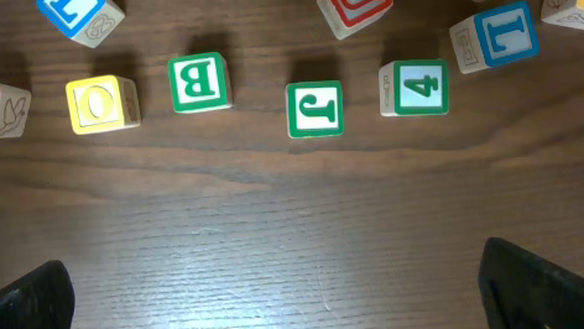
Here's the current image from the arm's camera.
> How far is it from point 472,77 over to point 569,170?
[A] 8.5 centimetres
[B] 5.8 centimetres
[A]
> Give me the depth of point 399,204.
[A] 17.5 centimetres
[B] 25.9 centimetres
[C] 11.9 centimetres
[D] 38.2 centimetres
[B]
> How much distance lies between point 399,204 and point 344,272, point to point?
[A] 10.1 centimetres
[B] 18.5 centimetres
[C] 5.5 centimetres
[C]
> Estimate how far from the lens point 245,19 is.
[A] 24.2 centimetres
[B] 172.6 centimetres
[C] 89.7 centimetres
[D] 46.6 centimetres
[A]
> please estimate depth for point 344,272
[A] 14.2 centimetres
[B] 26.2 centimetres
[B]
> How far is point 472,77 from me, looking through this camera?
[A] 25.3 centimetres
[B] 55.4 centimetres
[A]
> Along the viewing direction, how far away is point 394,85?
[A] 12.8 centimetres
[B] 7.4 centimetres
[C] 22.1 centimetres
[C]
